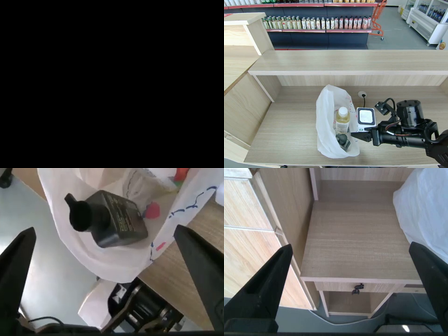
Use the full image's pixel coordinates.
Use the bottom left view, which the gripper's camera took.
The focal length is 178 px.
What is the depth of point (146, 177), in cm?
27.0
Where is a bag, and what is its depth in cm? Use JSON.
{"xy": [57, 188], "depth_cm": 18.7}
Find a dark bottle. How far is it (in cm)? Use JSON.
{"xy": [115, 220], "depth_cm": 19.5}
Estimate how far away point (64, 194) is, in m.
0.19
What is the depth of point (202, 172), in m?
0.17
